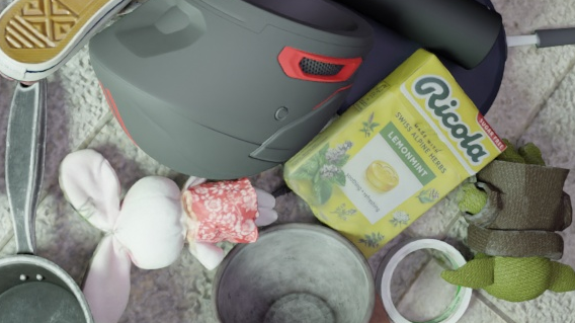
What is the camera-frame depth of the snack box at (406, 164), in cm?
86.5
